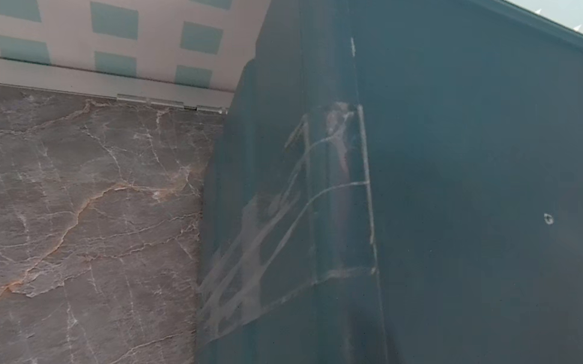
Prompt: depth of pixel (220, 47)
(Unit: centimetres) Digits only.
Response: 35.2

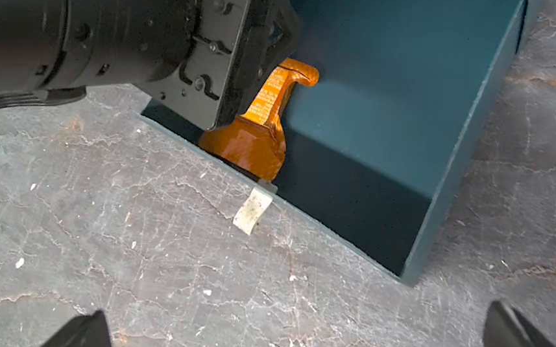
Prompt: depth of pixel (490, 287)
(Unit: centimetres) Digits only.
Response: 23.8

